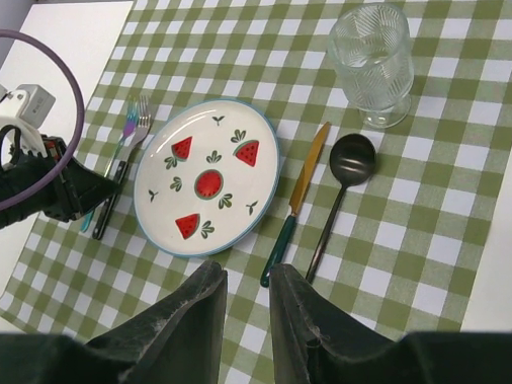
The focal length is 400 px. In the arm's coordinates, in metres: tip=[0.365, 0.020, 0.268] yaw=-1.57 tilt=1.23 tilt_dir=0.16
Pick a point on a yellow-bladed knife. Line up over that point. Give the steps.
Yellow-bladed knife: at (302, 185)
Where the gripper would land: (363, 318)
Error right in the image ≈ -0.055 m
Error up in the image ≈ 0.145 m
Image right, in the arm's axes = (cos(yaw), sin(yaw)) = (cos(-1.57), sin(-1.57)) = (0.001, -1.000)
Image up, in the arm's axes = (-sin(yaw), cos(yaw)) = (1.000, 0.001)
Move = error right · image right + error up · image up = -0.055 · (0.001, -1.000) + 0.145 · (1.000, 0.001) = (0.145, 0.055) m
Target = tip + move = (0.365, 0.020) + (0.145, 0.055) = (0.510, 0.075) m
Length of the move = √(0.145² + 0.055²) = 0.155 m
Lined up before moving (within 0.02 m)? 0.155 ≥ 0.02, so no
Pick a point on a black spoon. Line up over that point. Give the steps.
Black spoon: at (353, 158)
Where the gripper would land: (363, 318)
Error right in the image ≈ 0.006 m, after correcting for the viewing angle (in raw pixels, the point is left of the landing spot)
Error up in the image ≈ 0.157 m
Image right, in the arm's axes = (cos(yaw), sin(yaw)) = (cos(-1.57), sin(-1.57)) = (0.001, -1.000)
Image up, in the arm's axes = (-sin(yaw), cos(yaw)) = (1.000, 0.001)
Move = error right · image right + error up · image up = 0.006 · (0.001, -1.000) + 0.157 · (1.000, 0.001) = (0.157, -0.006) m
Target = tip + move = (0.365, 0.020) + (0.157, -0.006) = (0.522, 0.014) m
Length of the move = √(0.157² + (-0.006)²) = 0.157 m
Lined up before moving (within 0.02 m)? 0.157 ≥ 0.02, so no
